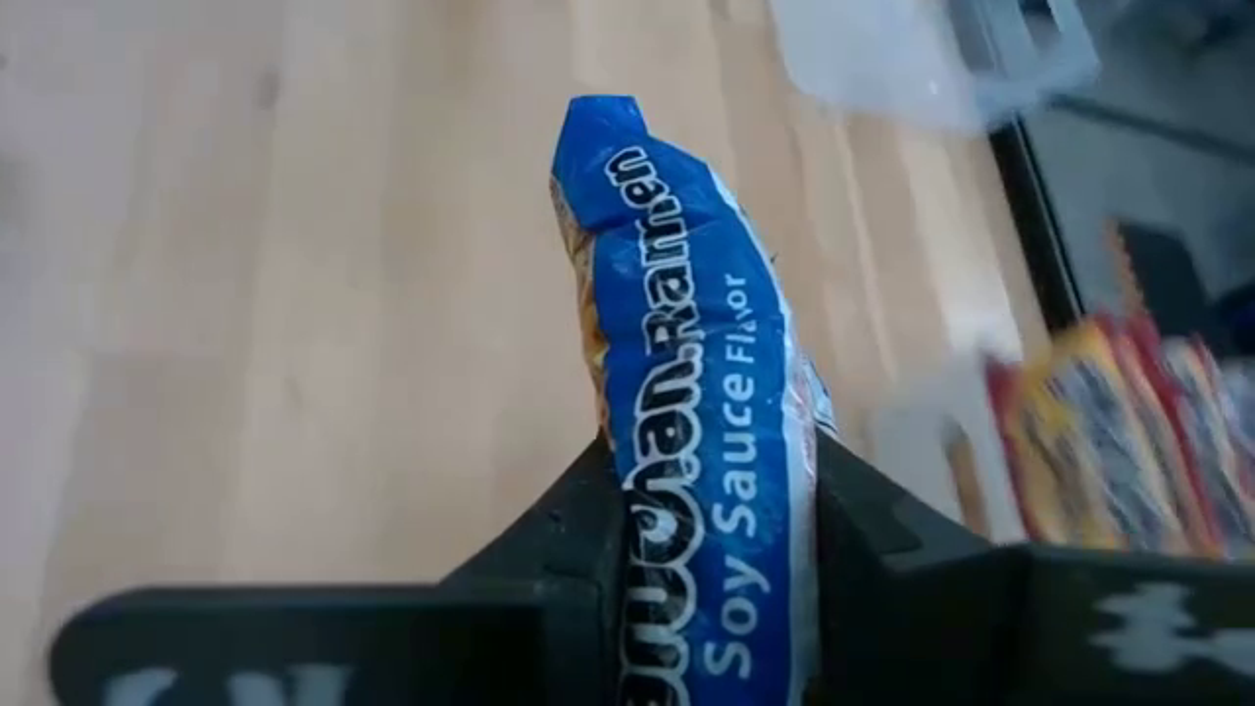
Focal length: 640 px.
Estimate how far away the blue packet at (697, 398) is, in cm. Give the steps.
Actual size ≈ 3.0 cm
Edge pixels: (599, 412), (815, 383)
Size in pixels = √((815 − 599)² + (412 − 383)²) = 218 px
Distance = focal length × actual size / size in pixels = 640 × 3.0 / 218 = 8.8 cm
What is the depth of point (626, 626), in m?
0.075
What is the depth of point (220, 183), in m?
0.251
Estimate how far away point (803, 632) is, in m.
0.074
